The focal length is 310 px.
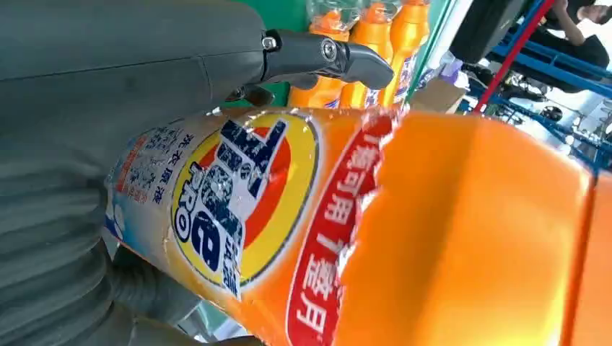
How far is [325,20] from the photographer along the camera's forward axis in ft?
1.179

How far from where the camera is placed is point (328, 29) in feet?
1.168

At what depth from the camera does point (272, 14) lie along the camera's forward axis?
0.330 m

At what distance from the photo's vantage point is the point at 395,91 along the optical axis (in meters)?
0.587

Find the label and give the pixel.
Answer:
(246, 194)

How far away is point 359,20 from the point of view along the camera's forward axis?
416 mm

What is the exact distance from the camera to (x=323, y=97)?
15.14 inches
